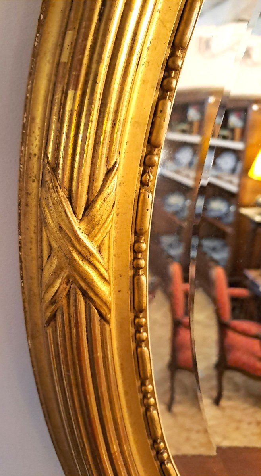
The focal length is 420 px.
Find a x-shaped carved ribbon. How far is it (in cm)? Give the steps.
Position in the image: (76, 245)
Opposite edges: (47, 162), (47, 323)
Size in the image = 323 - 162 = 161 px
Actual size ≈ 10.0 cm
Distance from the camera = focal length × actual size / size in the image = 420 × 10.0 / 161 = 26.1 cm
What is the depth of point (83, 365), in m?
0.274
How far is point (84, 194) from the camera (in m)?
0.255
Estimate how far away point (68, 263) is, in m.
0.261
